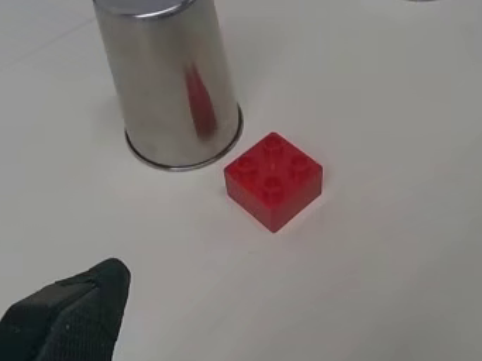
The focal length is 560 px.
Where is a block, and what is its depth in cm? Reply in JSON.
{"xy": [274, 179], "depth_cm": 23.8}
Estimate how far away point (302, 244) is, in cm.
24.1
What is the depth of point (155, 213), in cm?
25.4
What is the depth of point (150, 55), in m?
0.219
